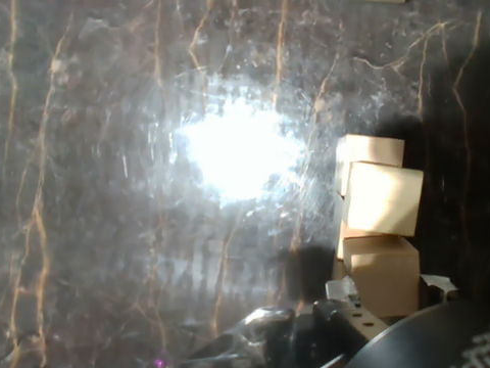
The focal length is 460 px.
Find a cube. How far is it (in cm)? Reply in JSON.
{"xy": [385, 187], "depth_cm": 20.1}
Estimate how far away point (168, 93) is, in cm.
25.7
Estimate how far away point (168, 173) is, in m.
0.261
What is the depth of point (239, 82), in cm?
25.7
